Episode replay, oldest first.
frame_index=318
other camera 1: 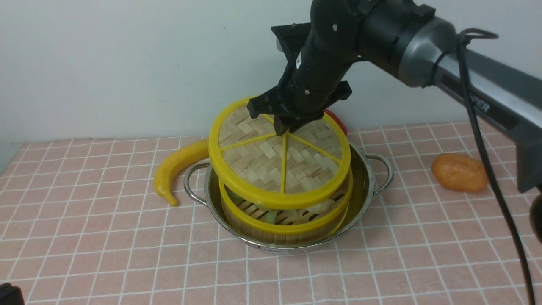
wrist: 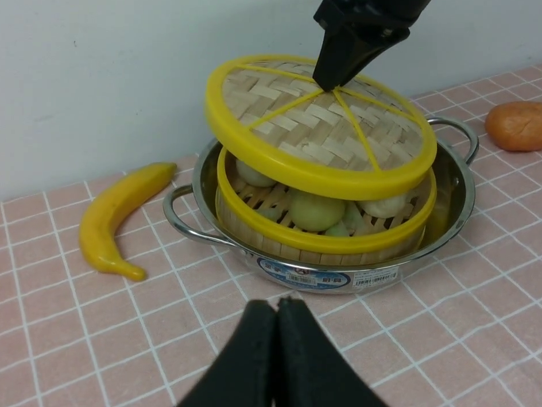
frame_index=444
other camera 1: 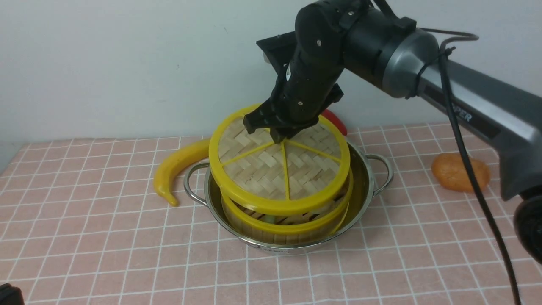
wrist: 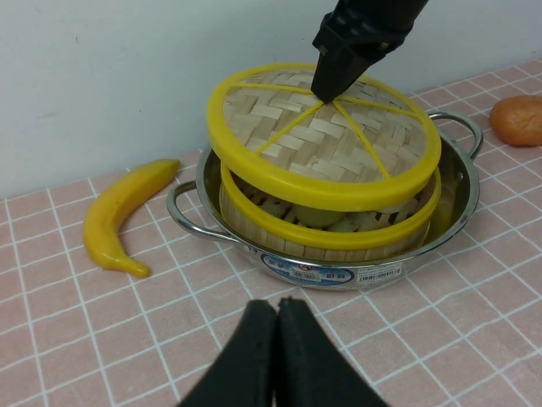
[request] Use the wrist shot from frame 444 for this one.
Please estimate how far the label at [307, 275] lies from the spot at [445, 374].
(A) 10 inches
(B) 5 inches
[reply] B
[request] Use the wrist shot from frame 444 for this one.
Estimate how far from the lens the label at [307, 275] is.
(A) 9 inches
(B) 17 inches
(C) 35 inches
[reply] B
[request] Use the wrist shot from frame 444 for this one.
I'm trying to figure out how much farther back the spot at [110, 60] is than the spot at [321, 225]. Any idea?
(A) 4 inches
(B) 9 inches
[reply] A
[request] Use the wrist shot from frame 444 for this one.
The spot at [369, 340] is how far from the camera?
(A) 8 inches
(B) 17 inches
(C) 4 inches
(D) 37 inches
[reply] B
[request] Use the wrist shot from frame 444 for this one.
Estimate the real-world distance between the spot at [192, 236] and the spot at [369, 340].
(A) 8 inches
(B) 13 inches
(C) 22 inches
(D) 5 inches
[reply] A
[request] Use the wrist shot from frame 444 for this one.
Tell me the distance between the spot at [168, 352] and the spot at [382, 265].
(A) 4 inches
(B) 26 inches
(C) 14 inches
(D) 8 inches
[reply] D
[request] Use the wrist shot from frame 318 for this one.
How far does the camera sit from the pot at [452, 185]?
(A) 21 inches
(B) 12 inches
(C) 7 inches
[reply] A
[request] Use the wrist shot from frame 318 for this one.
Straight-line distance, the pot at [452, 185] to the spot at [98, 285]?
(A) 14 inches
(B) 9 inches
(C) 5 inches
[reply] A
